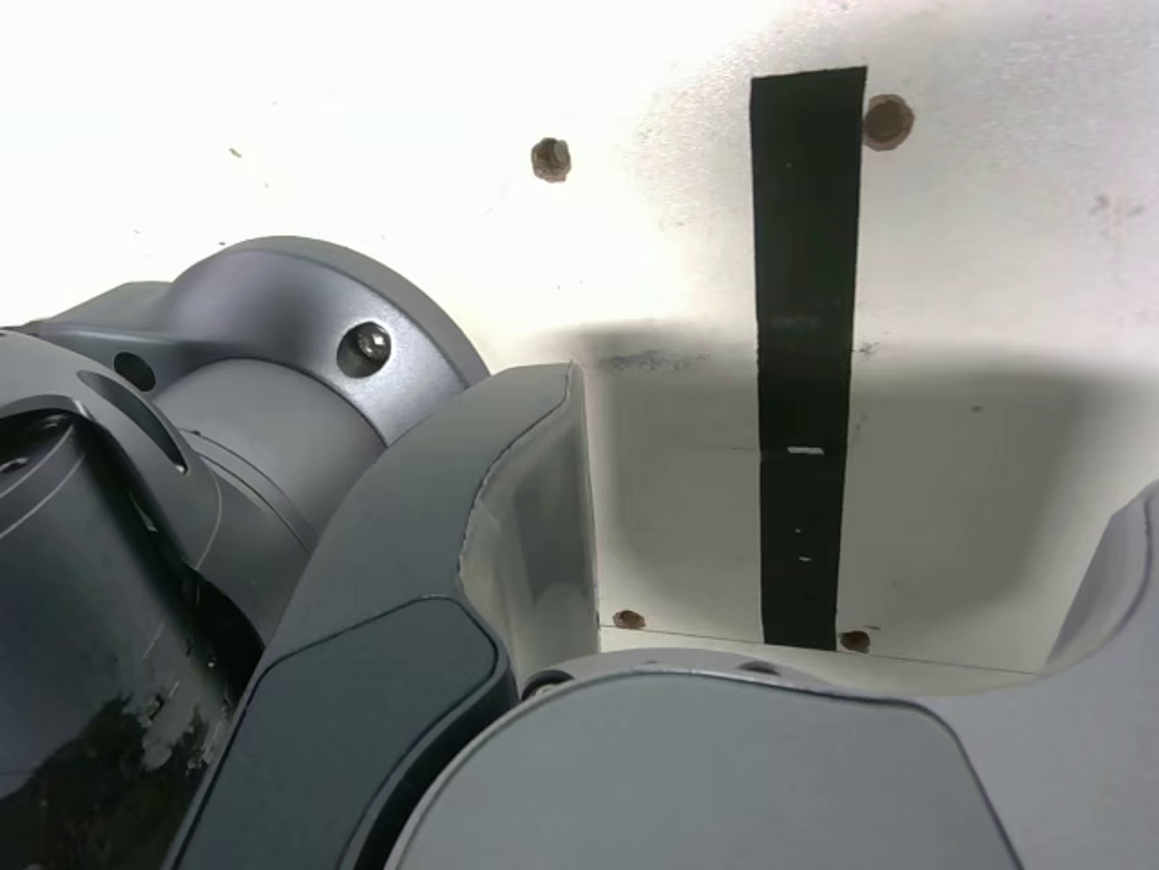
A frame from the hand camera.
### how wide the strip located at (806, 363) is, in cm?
2.0 cm

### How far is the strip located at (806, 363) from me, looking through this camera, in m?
0.155 m

